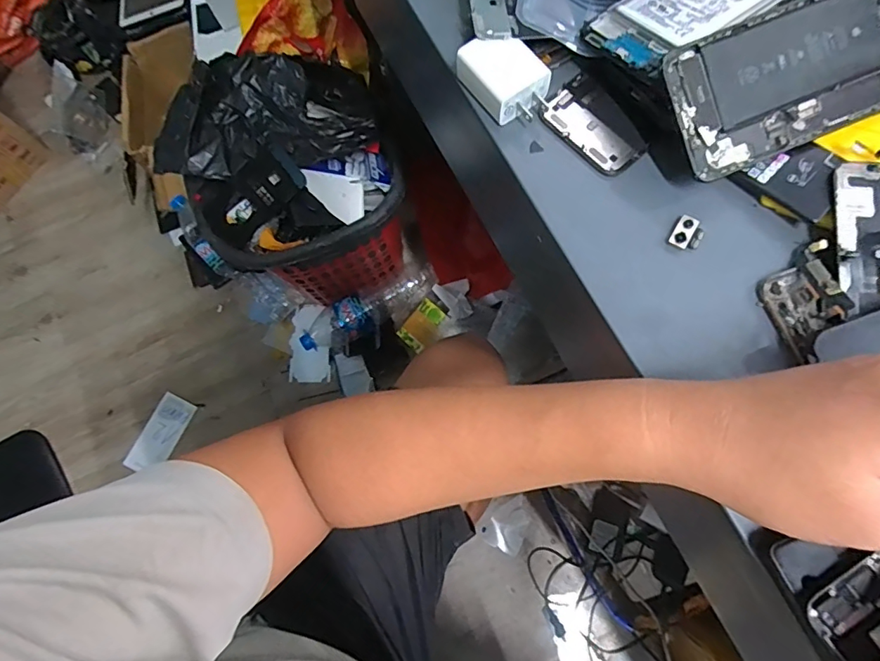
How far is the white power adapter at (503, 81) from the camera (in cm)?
31.8
